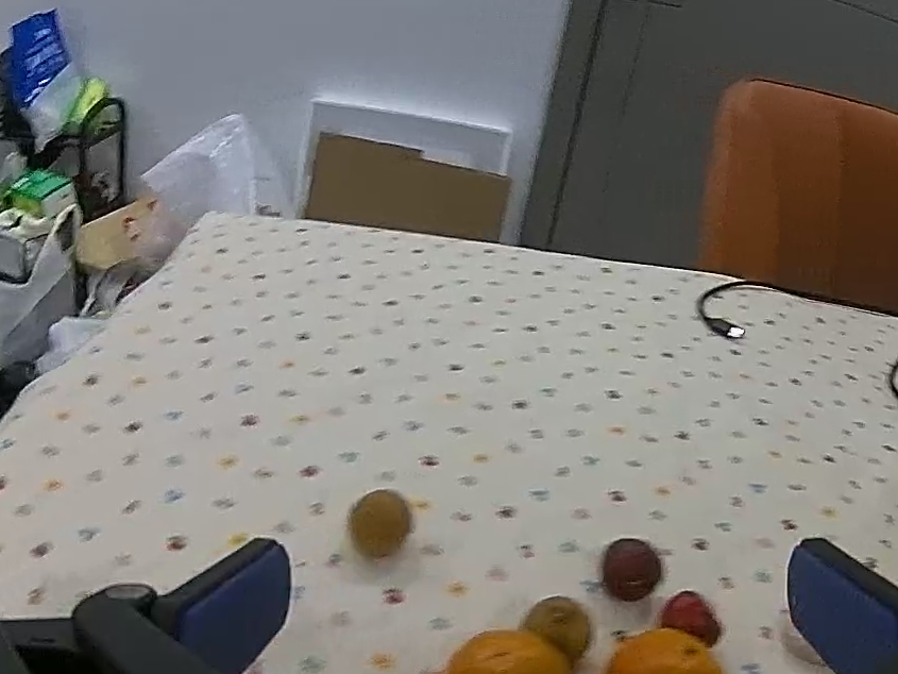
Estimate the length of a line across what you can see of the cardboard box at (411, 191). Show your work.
Real span ≈ 44.5 cm
Endpoints: (311, 174), (503, 208)
Span in the image = √((503 - 311)² + (208 - 174)²) = 195 px
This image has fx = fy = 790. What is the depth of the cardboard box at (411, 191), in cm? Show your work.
Distance = focal length · real span / span in the image = 790 · 44.5 / 195 = 180.3 cm
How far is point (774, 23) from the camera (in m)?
1.629
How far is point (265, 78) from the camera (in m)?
1.652
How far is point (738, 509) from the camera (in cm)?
38.1
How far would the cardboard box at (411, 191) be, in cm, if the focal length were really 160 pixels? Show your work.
Distance = focal length · real span / span in the image = 160 · 44.5 / 195 = 36.5 cm
